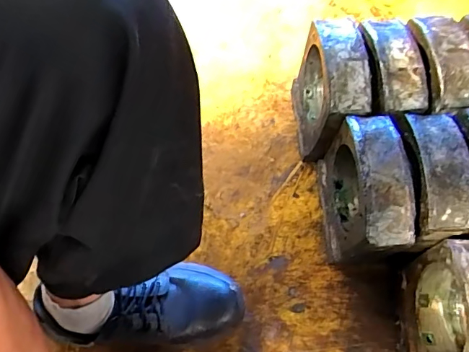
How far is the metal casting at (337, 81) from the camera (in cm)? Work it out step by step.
Edge pixels: (314, 21), (322, 156)
Real size ≈ 20.5 cm
Apparent size = √((322 - 314)² + (156 - 21)²) = 135 px
Focal length ≈ 430 px
Distance = focal length × real size / apparent size = 430 × 20.5 / 135 = 65.3 cm
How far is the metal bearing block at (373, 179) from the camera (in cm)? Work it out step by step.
Edge pixels: (354, 115), (374, 253)
Real size ≈ 19.5 cm
Apparent size = √((374 - 354)² + (253 - 115)²) = 139 px
Distance = focal length × real size / apparent size = 430 × 19.5 / 139 = 60.3 cm
